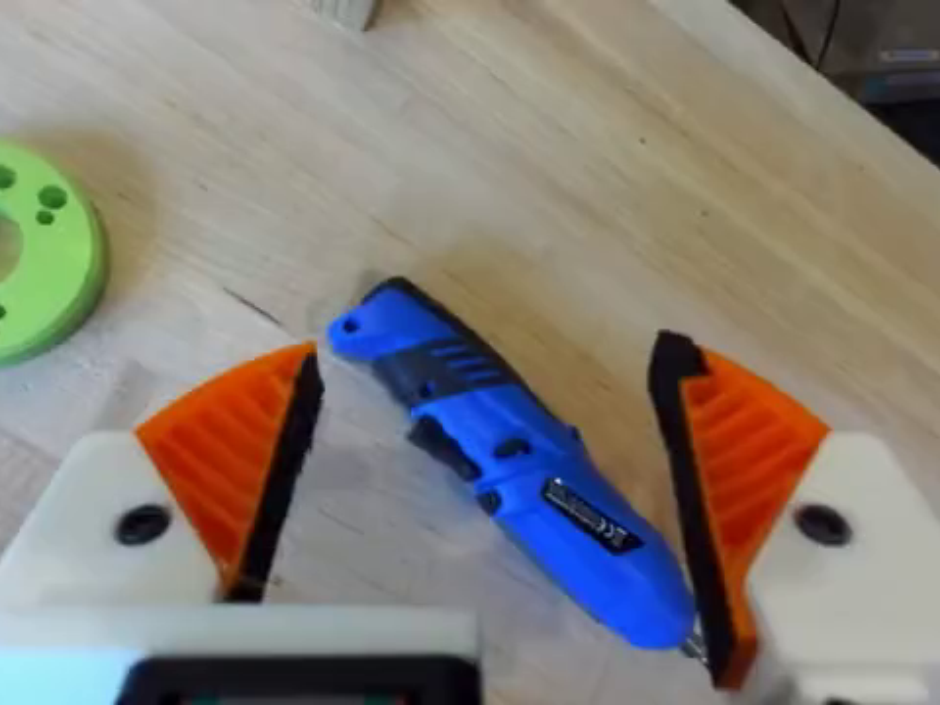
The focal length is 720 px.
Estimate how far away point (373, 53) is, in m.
0.37
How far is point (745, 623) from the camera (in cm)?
10.6
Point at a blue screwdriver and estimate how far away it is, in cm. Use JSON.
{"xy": [508, 480], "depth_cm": 30.2}
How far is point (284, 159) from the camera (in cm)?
34.4
